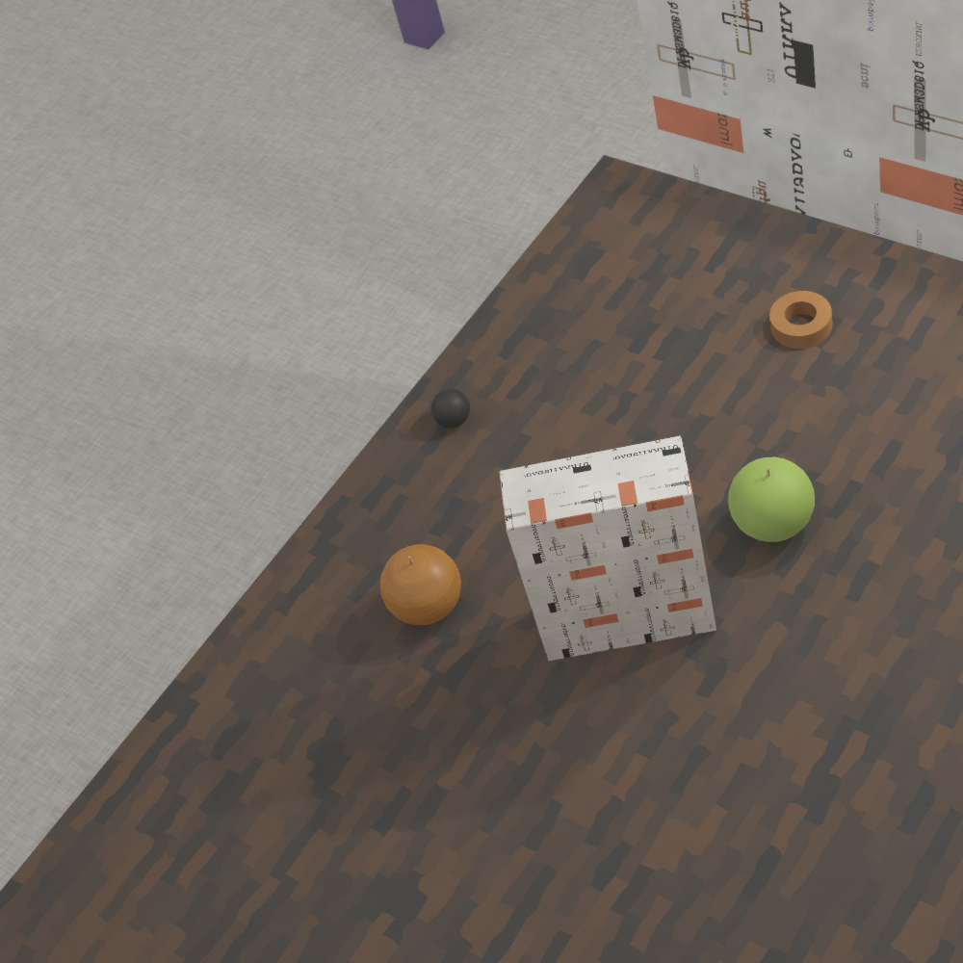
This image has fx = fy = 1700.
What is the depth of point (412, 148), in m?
3.075
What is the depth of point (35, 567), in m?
2.645
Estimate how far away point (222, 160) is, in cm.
316.4
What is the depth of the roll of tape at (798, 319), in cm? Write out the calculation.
True span ≈ 6.0 cm
Edges: (770, 319), (831, 319)
Span in pixels = 831 - 770 = 61 px
Depth = focal length · true span / span in pixels = 1700 · 6.0 / 61 = 167.2 cm
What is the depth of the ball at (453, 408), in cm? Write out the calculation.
True span ≈ 3.9 cm
Edges: (430, 408), (469, 408)
Span in pixels = 469 - 430 = 39 px
Depth = focal length · true span / span in pixels = 1700 · 3.9 / 39 = 170.0 cm
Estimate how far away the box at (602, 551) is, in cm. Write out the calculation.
True span ≈ 15.4 cm
Edges: (518, 568), (700, 532)
Span in pixels = √((700 - 518)² + (568 - 532)²) = 186 px
Depth = focal length · true span / span in pixels = 1700 · 15.4 / 186 = 140.8 cm
